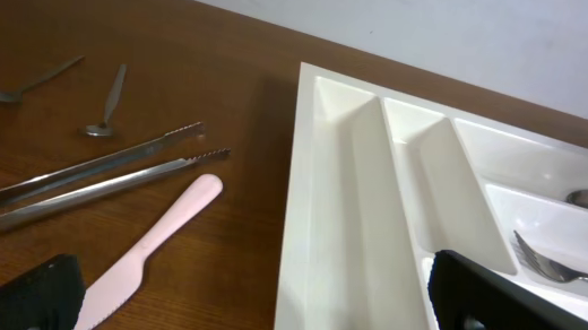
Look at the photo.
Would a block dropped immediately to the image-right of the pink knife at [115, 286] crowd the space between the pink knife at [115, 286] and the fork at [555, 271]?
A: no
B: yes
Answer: B
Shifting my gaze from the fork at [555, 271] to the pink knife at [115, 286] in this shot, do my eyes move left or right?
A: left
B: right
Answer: A
